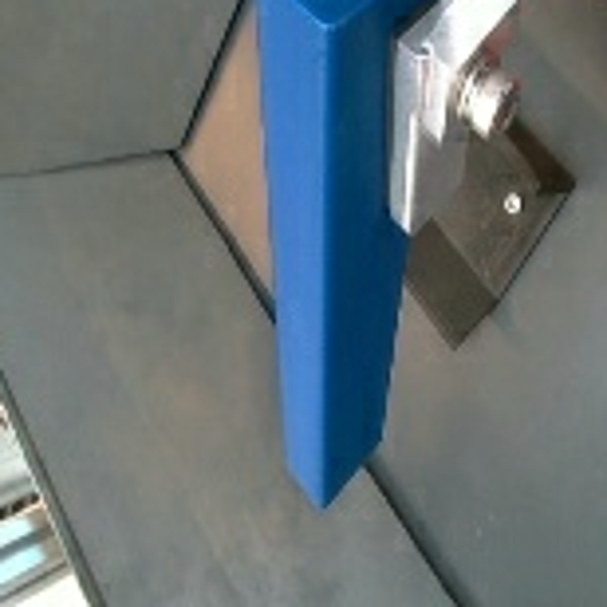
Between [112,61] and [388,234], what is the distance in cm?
46.4

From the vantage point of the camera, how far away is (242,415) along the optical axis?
1.664 ft

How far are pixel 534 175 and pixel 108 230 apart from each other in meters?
0.39

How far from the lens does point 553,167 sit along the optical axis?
1.177ft

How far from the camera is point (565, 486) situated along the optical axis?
0.40m

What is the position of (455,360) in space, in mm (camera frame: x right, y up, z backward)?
(110, -31, -438)

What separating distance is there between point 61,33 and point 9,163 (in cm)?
11.9

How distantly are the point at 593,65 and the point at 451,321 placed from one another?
0.488 feet

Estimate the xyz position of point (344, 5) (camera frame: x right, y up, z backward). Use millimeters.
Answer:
(8, 40, -109)

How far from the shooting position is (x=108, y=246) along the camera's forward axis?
569 millimetres

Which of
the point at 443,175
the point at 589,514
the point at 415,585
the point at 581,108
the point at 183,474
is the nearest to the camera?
the point at 443,175

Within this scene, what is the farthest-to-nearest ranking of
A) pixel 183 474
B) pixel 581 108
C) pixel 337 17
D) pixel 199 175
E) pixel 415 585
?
pixel 199 175
pixel 183 474
pixel 415 585
pixel 581 108
pixel 337 17

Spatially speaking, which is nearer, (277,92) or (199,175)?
(277,92)

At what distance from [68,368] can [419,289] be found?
30.6 cm

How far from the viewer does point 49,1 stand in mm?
530

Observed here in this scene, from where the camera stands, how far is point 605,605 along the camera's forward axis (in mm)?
389

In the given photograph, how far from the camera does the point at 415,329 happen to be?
455 millimetres

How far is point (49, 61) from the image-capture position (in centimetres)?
55.4

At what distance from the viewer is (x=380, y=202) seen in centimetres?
14.3

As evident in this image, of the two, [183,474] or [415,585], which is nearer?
[415,585]

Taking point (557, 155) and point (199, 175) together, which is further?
point (199, 175)

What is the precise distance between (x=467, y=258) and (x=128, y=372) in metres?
0.29

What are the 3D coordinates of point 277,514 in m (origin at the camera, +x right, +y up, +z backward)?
(-0.019, -0.121, -0.480)
